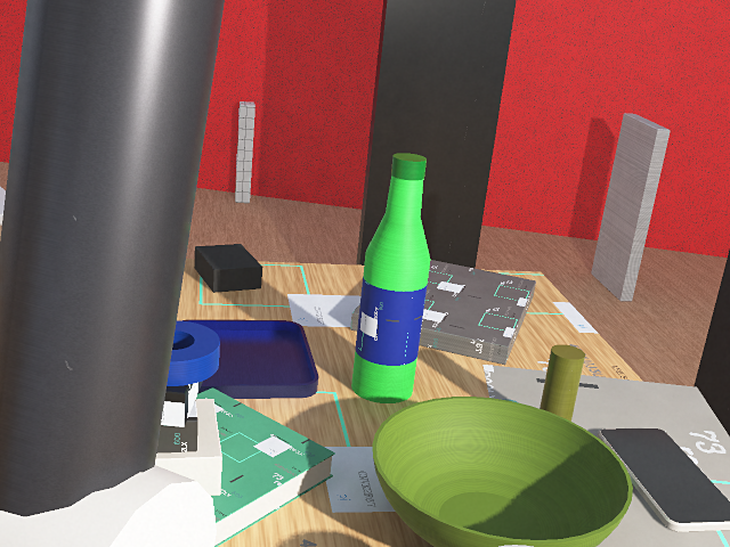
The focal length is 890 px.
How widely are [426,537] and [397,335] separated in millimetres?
244

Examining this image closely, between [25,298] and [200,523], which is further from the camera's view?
[200,523]

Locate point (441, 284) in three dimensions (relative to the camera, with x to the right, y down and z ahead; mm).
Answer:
(94, 13, 1089)

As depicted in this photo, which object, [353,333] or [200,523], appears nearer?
[200,523]

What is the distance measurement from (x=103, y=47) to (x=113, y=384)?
12.0 centimetres

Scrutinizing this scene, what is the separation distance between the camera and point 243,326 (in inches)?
37.51

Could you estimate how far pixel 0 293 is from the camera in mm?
326

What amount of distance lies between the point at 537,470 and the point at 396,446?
4.73 inches

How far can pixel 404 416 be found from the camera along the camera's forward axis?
28.09 inches

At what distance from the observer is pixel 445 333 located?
0.955 meters

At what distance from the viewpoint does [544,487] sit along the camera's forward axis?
713 mm

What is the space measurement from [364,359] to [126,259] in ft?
1.743

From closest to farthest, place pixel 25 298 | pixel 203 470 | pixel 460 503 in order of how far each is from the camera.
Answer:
1. pixel 25 298
2. pixel 203 470
3. pixel 460 503

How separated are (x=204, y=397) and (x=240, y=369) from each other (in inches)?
3.82

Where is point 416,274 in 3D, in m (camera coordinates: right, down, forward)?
(0.047, 0.001, 0.801)

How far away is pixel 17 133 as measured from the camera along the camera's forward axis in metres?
0.316

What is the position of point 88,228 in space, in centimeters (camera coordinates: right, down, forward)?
(-9.6, -1.6, 31.0)

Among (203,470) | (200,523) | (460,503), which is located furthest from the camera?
(460,503)

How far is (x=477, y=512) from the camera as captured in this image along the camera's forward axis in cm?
68.8

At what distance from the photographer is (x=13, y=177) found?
31.8 cm

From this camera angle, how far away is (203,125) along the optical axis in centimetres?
33.8

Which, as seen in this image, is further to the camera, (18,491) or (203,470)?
(203,470)

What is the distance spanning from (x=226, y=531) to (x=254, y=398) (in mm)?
205
